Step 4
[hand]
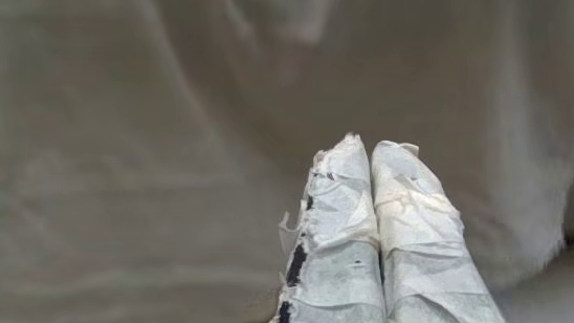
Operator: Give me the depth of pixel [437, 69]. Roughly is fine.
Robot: About 416 millimeters.
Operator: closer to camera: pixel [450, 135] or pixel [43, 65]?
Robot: Pixel [43, 65].
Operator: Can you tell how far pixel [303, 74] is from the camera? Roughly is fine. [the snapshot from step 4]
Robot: About 404 millimeters.
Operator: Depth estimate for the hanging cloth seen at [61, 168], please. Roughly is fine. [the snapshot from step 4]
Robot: About 391 millimeters.
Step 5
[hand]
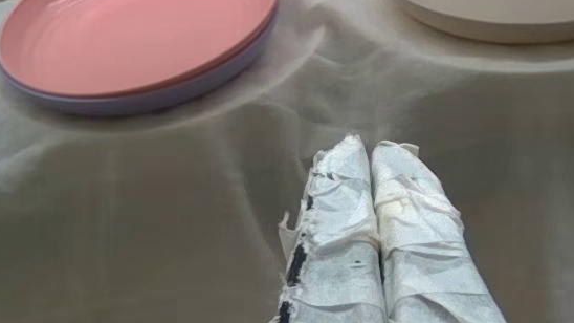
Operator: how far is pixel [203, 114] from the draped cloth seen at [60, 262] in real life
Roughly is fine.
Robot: About 126 millimeters.
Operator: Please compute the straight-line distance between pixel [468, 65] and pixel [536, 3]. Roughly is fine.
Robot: About 92 millimeters.
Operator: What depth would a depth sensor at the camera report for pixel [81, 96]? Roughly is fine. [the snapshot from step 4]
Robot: About 379 millimeters.
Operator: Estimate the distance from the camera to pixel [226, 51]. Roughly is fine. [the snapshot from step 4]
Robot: About 395 millimeters.
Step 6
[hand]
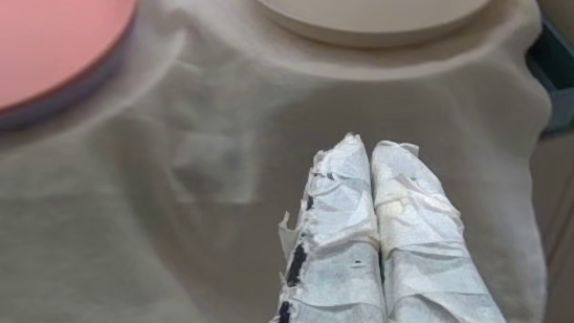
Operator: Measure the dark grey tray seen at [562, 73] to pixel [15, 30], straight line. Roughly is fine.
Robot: About 400 millimeters.
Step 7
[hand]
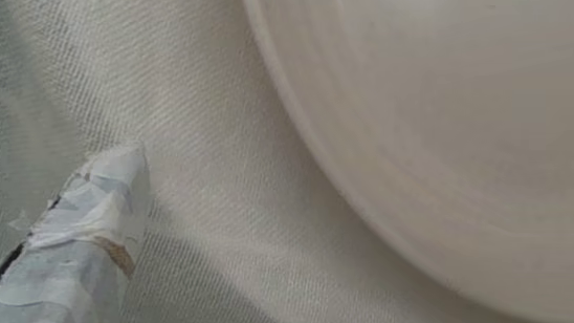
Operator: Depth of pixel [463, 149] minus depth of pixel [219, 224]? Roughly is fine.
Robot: About 24 millimeters.
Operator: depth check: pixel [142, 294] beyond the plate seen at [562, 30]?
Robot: No.
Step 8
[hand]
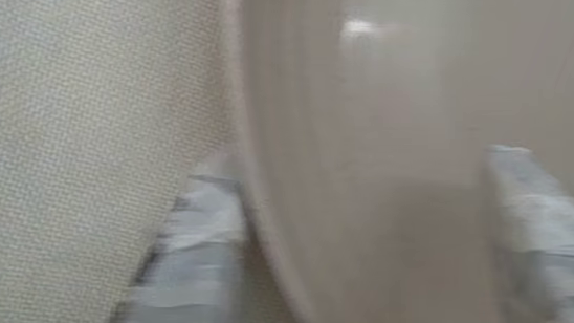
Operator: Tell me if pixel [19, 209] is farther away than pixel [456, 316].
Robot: No.
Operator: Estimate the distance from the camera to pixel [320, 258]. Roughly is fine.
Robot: About 133 millimeters.
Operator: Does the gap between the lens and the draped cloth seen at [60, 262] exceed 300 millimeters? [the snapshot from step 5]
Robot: Yes.
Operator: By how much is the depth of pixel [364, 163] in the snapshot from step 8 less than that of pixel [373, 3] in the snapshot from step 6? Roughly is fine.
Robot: 361 millimeters.
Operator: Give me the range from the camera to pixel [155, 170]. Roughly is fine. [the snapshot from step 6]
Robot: About 439 millimeters.
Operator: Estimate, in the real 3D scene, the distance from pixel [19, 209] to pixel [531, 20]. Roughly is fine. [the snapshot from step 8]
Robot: About 115 millimeters.
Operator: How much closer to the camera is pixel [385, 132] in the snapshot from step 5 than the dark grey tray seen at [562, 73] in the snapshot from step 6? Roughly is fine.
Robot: 90 millimeters.
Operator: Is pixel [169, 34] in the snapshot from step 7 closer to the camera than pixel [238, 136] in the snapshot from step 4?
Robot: Yes.
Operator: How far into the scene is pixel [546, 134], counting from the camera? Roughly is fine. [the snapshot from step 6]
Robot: About 528 millimeters.
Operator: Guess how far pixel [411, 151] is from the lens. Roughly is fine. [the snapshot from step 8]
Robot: About 146 millimeters.
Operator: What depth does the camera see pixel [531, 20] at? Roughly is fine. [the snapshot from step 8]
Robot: About 154 millimeters.
